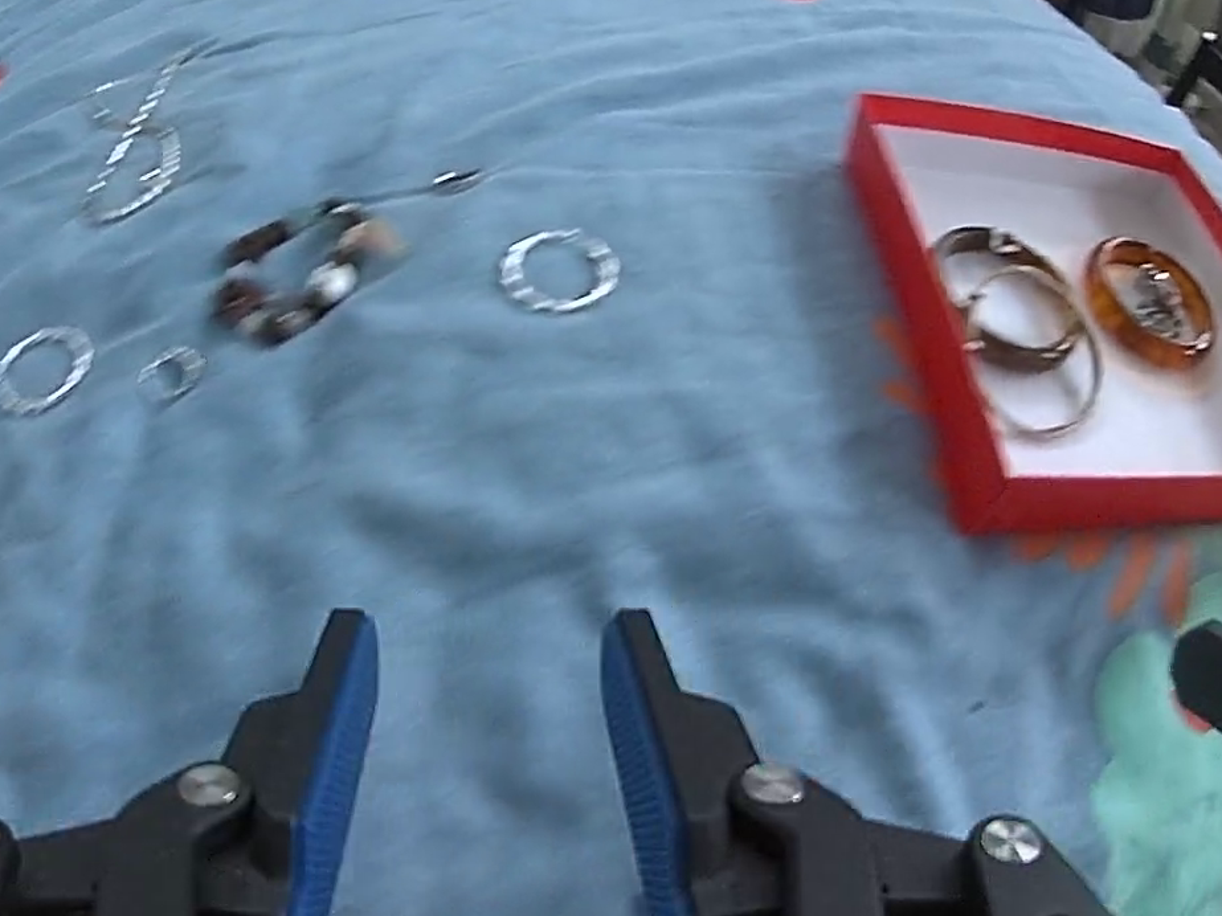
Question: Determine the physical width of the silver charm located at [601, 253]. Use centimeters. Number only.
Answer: 4.4

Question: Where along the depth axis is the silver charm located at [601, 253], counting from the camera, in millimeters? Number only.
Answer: 298

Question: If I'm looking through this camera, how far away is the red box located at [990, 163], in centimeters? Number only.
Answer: 32.9

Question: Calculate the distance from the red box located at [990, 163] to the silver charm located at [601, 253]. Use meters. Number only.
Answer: 0.214

